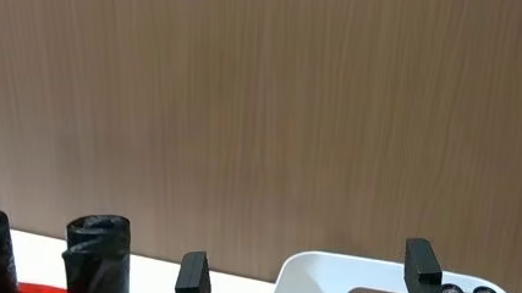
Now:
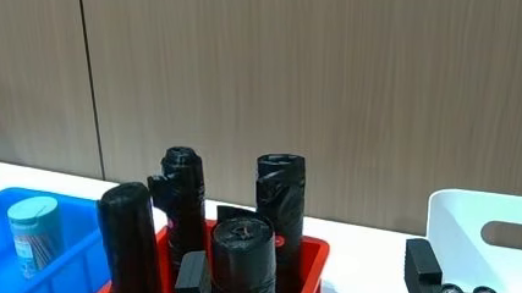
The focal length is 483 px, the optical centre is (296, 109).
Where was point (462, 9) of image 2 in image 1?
[335, 40]
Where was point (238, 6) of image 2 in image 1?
[90, 25]
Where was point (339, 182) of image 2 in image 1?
[210, 226]
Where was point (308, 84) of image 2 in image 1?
[172, 117]
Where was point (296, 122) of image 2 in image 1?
[160, 159]
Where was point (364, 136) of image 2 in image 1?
[235, 176]
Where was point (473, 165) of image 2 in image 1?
[352, 213]
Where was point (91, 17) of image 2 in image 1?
out of view
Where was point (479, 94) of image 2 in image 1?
[356, 136]
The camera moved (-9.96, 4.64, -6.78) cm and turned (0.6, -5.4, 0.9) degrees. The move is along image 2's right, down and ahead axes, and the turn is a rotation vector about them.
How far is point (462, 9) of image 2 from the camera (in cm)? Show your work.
Same point in image 1: (335, 40)
Lens distortion: small
With the camera's turn undone = (335, 40) rotated by (-0.6, 5.4, -0.9) degrees = (380, 43)
Disparity in x = 380 - 462 = -82 px
Pixels from centre = 380 - 296 = 84 px
Depth = (focal length * move right - pixels from centre * move ahead) / disparity = (483 * (-9.96) - 84 * (-6.78)) / (-82) = (-4810.68 - (-569.52)) / (-82) = -4241.16 / (-82) = 51.7 cm
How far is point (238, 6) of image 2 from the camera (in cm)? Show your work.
Same point in image 1: (90, 25)
Lens distortion: small
With the camera's turn undone = (90, 25) rotated by (-0.6, 5.4, -0.9) degrees = (141, 36)
Disparity in x = 141 - 238 = -97 px
Pixels from centre = 141 - 296 = -155 px
Depth = (focal length * move right - pixels from centre * move ahead) / disparity = (483 * (-9.96) - (-155) * (-6.78)) / (-97) = (-4810.68 - 1050.9) / (-97) = -5861.58 / (-97) = 60.4 cm
